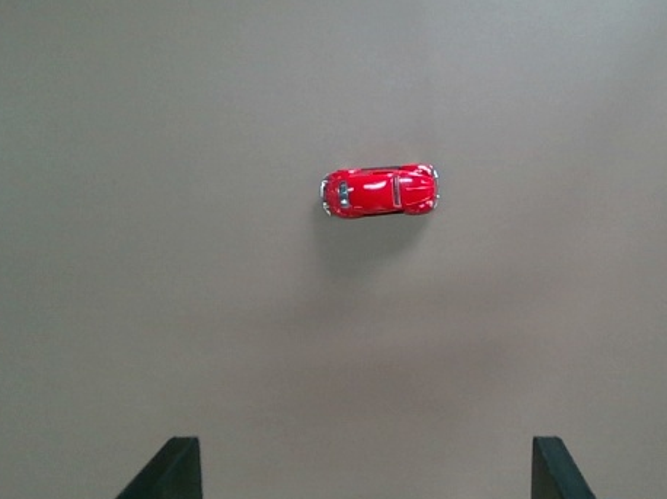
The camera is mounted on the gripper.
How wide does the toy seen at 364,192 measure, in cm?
Approx. 4.3 cm
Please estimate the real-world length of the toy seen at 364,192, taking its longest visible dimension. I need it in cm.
Approx. 11.0 cm
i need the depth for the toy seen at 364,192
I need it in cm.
Approx. 51.9 cm
